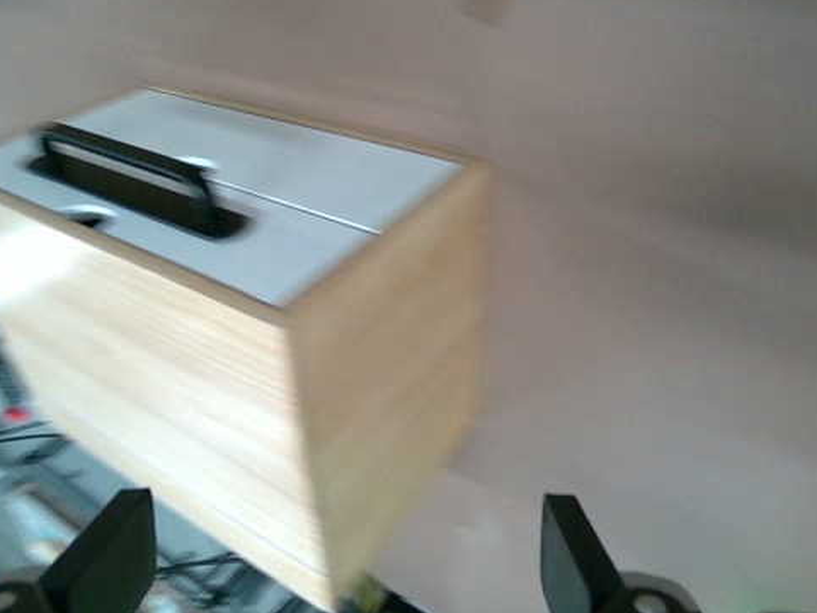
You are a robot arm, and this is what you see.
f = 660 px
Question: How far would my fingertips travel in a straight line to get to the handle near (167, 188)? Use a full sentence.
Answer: Right now, the handle near (167, 188) is 11.3 inches from the gripper tips.

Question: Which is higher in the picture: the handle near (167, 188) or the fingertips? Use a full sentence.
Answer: The handle near (167, 188) is higher in the picture.

